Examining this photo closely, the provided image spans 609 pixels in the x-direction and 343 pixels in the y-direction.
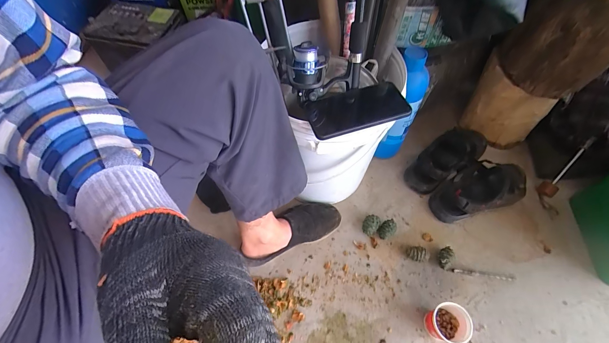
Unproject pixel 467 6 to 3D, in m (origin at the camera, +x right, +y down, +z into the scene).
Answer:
(0.337, -0.340, 0.588)

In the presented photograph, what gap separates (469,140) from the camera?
0.807 meters

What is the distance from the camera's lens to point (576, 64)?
0.595 m

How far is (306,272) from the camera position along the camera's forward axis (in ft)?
2.199

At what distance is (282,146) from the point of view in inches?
17.99

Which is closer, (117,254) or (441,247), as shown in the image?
(117,254)

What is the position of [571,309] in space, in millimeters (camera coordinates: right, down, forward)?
(596, 308, 637)

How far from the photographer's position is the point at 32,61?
0.236 m

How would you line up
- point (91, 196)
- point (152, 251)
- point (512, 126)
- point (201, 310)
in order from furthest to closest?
point (512, 126) > point (91, 196) > point (152, 251) > point (201, 310)

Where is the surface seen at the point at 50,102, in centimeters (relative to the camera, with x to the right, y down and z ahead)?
(-22.5, -6.1, 25.2)

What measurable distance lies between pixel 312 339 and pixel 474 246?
0.441 metres

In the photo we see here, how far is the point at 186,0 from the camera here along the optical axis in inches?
34.64

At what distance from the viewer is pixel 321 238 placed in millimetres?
693

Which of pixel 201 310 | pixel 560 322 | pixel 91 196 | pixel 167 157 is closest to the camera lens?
pixel 201 310

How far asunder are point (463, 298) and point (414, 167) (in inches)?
12.97

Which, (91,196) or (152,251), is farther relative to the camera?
(91,196)

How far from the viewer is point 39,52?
23.6cm

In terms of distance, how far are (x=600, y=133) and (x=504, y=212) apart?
290mm

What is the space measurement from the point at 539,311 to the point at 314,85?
0.696m

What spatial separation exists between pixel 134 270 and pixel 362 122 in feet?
1.284

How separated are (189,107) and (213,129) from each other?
37 millimetres

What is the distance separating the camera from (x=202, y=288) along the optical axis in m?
0.141

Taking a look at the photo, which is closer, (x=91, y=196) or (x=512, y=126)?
(x=91, y=196)
